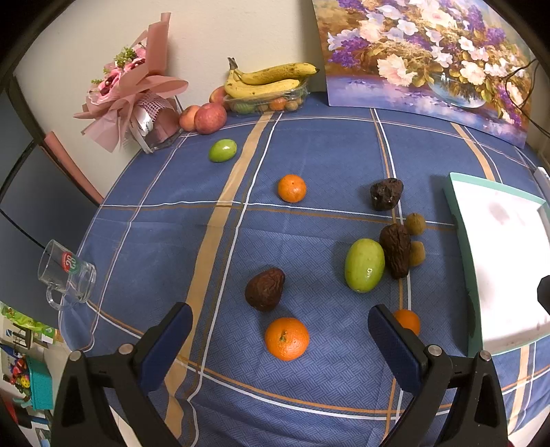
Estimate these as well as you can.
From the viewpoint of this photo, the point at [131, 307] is 0.234 metres away.
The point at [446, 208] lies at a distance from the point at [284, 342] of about 0.256 metres.
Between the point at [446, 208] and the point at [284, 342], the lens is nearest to the point at [284, 342].
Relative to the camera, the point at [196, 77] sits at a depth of 0.414 metres.
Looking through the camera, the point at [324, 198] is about 0.255 metres away.
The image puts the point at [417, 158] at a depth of 0.256 metres.
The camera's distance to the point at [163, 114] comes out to 0.376 metres.
